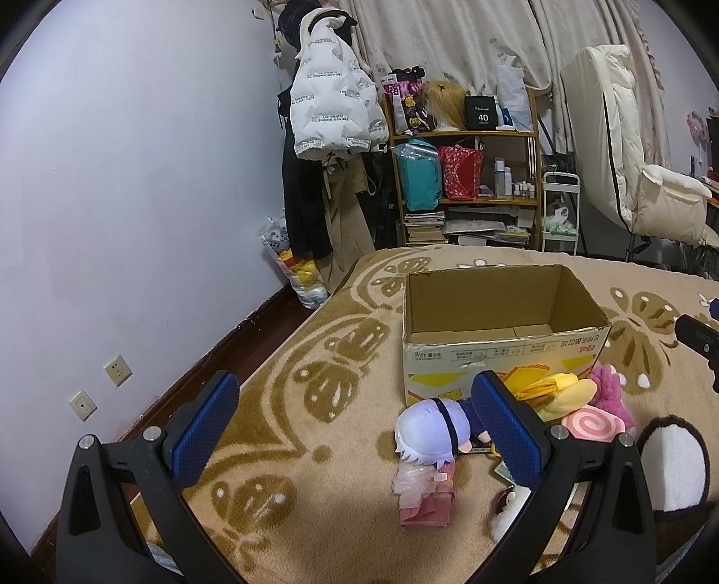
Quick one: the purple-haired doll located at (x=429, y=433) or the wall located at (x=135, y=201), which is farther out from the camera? The wall.
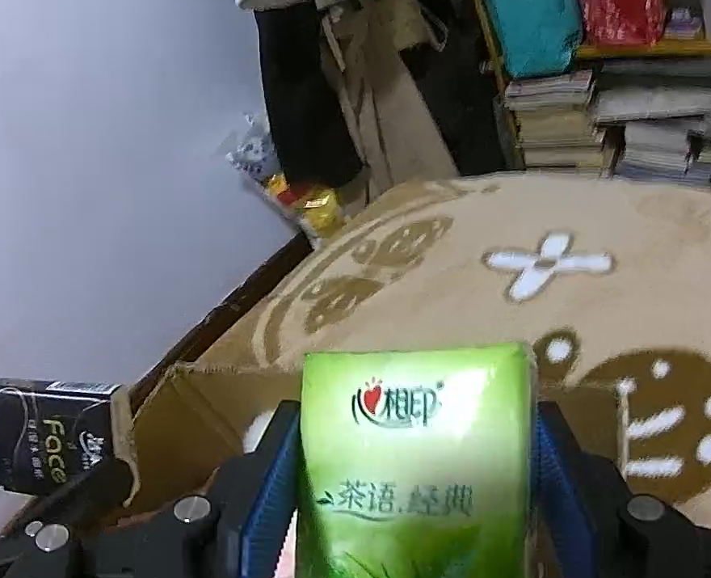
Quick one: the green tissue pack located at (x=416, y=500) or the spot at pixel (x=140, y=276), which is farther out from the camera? The spot at pixel (x=140, y=276).
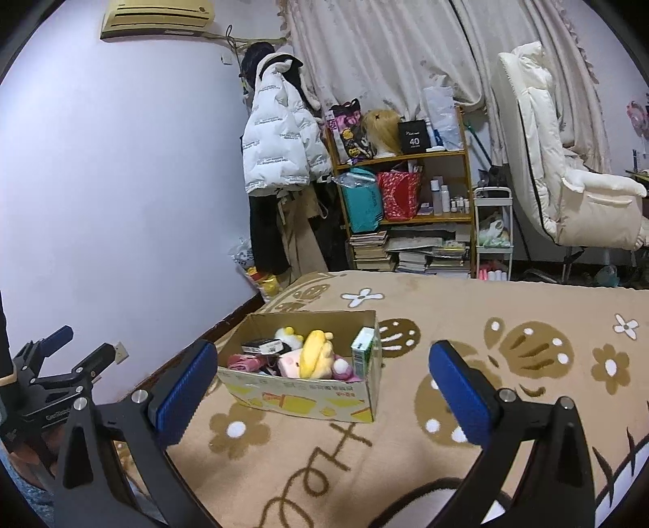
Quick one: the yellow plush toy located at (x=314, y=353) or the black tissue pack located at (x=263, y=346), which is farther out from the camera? The black tissue pack.
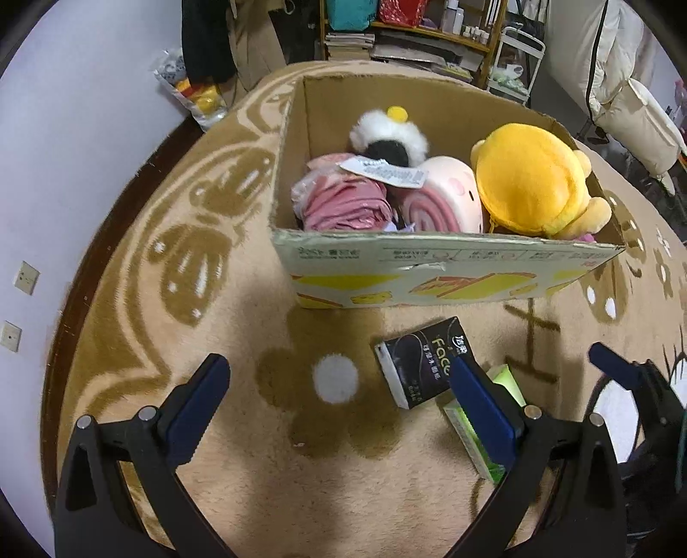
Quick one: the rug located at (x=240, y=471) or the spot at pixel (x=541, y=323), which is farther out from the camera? The spot at pixel (x=541, y=323).
